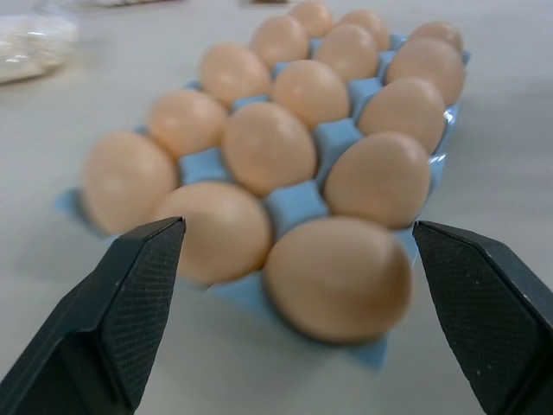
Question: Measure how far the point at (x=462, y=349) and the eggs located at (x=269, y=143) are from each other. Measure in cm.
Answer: 10.0

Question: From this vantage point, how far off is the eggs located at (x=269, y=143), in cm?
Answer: 14.2

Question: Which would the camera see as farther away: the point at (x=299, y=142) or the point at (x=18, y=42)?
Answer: point at (x=18, y=42)

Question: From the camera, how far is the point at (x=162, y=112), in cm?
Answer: 15.5

